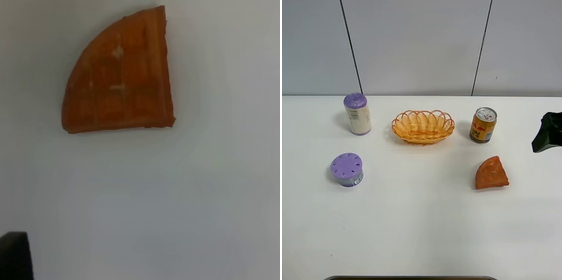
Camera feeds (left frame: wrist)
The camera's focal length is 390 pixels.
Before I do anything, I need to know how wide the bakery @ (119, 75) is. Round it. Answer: Width-wise, the bakery @ (119, 75) comes in at 7cm.
